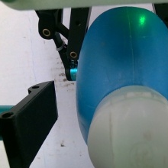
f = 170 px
- depth of point x=47, y=157
(in m)
- Maybe 0.363 m.
- Find the depth of point x=64, y=142. (in m)
- Estimated at 0.353 m.
- From where this photo was taken, how far away is point x=60, y=87 (m)?
- About 0.344 m.
- Measure how far point x=69, y=154 and point x=118, y=76 are from each other. (in m)
- They're about 0.323 m apart.
